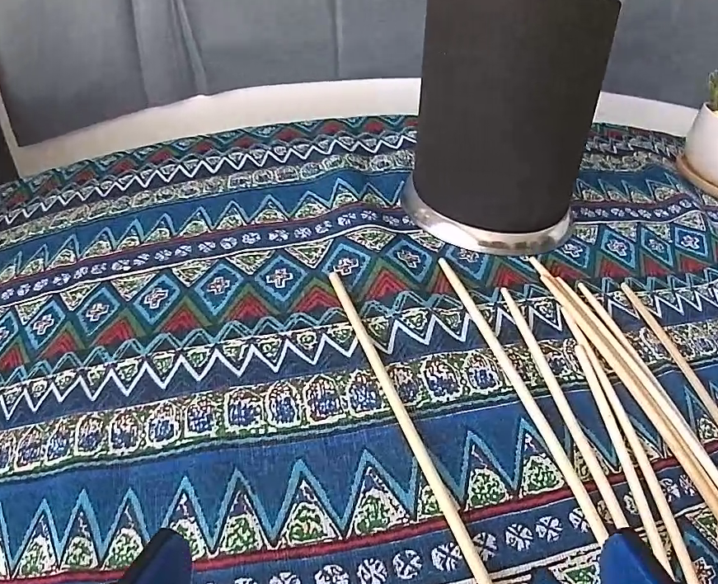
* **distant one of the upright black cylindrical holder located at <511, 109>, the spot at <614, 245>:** the spot at <614, 245>
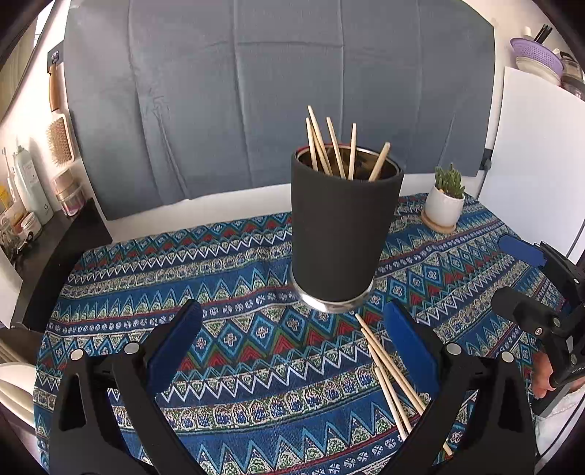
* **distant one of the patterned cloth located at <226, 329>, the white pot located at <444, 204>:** the white pot
